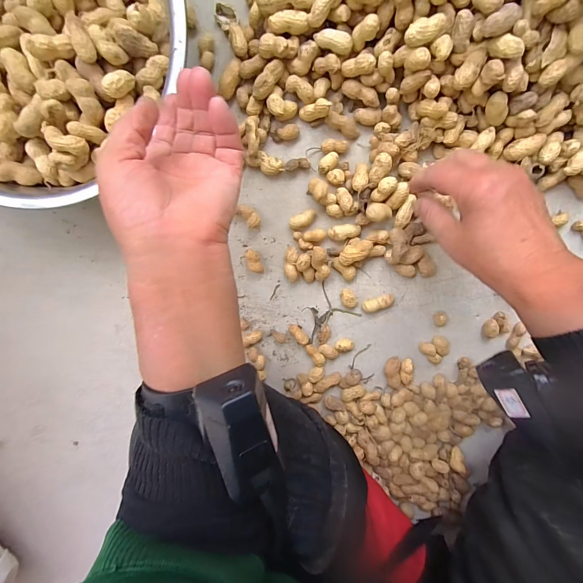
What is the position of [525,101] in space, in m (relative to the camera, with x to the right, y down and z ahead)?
(0.206, -0.168, 0.281)

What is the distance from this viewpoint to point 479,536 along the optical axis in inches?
11.46

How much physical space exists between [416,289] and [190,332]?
0.270 metres

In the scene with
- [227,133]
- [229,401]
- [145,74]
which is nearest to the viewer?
[229,401]

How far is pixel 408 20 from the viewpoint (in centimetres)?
26.9

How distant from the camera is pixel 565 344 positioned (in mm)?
195

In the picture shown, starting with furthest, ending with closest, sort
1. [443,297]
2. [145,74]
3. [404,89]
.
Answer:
[443,297], [404,89], [145,74]

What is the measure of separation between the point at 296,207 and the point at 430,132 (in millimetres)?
147

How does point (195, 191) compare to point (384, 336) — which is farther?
point (384, 336)

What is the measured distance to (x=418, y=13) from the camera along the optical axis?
0.876 feet

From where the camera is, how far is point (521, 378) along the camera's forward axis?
22.0cm

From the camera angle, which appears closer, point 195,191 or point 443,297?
point 195,191

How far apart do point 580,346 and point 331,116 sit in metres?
0.273

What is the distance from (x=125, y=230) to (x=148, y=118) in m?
0.075

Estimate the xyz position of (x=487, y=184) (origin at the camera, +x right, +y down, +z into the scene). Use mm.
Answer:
(130, -71, 210)

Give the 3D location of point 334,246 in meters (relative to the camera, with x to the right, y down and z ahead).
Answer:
(0.047, -0.049, 0.350)

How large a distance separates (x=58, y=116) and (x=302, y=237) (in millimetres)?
224

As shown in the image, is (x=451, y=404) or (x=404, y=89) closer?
(x=404, y=89)

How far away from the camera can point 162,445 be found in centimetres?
17.6

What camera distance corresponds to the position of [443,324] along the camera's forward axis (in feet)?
1.167

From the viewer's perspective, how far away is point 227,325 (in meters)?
0.186

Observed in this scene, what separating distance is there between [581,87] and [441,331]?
0.255 metres

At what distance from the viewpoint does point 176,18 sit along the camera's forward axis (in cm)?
23.1
